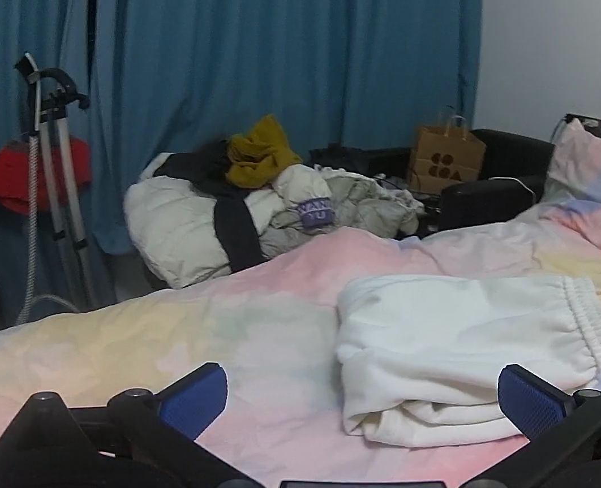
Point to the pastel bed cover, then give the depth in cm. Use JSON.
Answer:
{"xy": [133, 354], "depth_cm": 55.8}

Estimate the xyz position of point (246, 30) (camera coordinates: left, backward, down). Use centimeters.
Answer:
(22.9, -150.5, -81.1)

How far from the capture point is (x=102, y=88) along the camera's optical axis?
1.37 meters

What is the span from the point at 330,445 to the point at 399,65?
1.74m

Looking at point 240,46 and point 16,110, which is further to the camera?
point 240,46

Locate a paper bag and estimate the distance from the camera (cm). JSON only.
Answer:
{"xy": [447, 159], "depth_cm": 172.2}

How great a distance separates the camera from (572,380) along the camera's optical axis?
417 millimetres

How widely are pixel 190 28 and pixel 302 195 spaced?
793 millimetres

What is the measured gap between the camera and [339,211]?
129.1 cm

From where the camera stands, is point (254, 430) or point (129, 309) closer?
point (254, 430)

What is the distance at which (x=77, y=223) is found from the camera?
4.167 ft

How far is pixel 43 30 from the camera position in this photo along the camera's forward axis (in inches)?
47.70

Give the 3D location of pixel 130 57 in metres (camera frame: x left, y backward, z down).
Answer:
(0.629, -1.370, -0.665)

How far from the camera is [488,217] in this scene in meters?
1.31

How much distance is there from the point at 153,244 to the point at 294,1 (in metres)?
1.09

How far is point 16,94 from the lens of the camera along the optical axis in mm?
1241

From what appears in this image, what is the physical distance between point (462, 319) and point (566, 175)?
3.037 feet

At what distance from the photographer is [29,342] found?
546 mm

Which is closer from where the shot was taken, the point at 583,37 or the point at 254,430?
the point at 254,430
